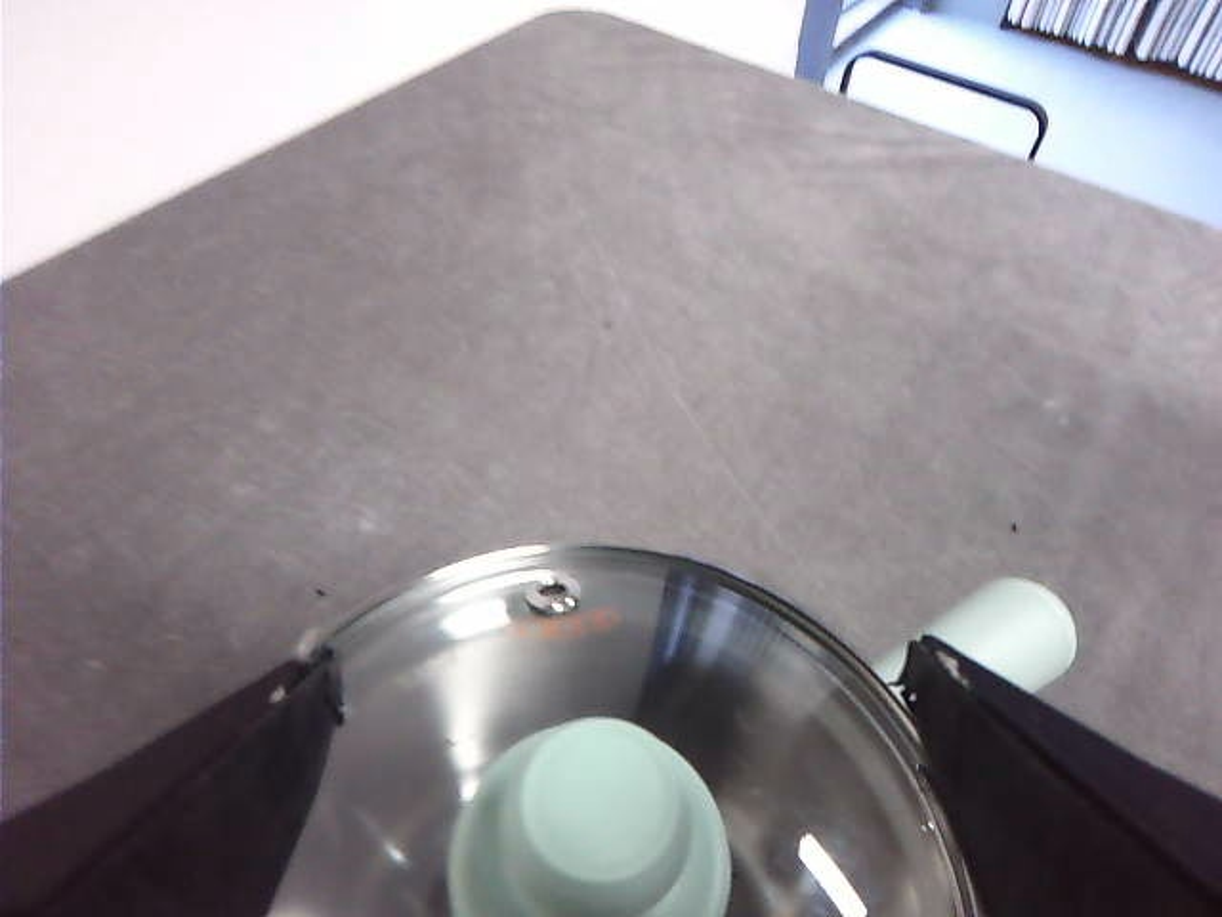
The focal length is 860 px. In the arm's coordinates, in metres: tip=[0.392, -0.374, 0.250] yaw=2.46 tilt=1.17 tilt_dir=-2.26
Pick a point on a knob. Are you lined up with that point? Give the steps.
Knob: pixel (589, 826)
Spot straight below the gripper: (629, 760)
Offset right in the image ≈ -0.006 m
Offset up in the image ≈ -0.010 m
Image right, in the arm's axes = (cos(yaw), sin(yaw)) = (cos(2.46), sin(2.46)) = (-0.777, 0.630)
Image up, in the arm's axes = (-sin(yaw), cos(yaw)) = (-0.630, -0.777)
Move = offset right · image right + offset up · image up = -0.006 · (-0.777, 0.630) + (-0.010) · (-0.630, -0.777) = (0.011, 0.004) m
Target = tip + move = (0.392, -0.374) + (0.011, 0.004) = (0.403, -0.370) m
Distance to move = √(0.011² + 0.004²) = 0.012 m
Lined up (within 0.02 m)? 0.012 < 0.02, so yes
